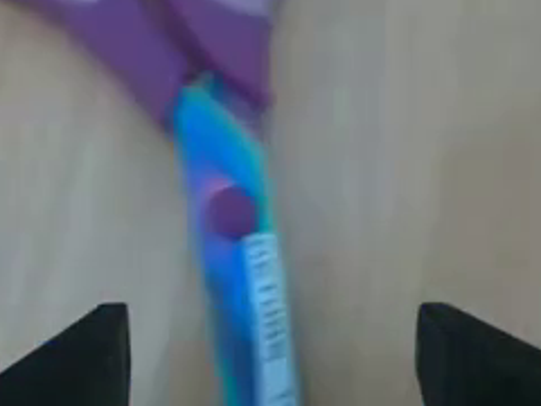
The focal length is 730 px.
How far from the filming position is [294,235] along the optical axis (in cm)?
14.3

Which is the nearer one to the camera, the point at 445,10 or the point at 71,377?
the point at 71,377

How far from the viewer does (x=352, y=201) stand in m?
0.144

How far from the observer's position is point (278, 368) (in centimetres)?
13.1

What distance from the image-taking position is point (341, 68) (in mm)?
150

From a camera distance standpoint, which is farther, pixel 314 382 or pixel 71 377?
pixel 314 382

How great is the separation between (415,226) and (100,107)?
0.068 metres

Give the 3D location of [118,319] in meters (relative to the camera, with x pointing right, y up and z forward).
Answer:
(-0.021, -0.016, 0.100)

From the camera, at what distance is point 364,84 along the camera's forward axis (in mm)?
150

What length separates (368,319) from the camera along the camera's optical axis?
0.139 meters

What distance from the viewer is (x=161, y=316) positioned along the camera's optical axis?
0.140m

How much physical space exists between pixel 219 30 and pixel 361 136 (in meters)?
0.035

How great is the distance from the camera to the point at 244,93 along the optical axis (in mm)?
144

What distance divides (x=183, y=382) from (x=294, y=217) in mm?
38

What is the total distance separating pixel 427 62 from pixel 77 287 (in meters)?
0.083

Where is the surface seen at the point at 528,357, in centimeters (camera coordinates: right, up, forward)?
(3.0, -1.8, 8.8)

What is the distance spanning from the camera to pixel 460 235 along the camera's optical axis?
5.60 inches

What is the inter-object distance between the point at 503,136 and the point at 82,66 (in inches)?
3.41

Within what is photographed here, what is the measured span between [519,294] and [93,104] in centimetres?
9.2

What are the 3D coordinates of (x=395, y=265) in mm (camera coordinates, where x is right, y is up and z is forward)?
(23, -12, 141)
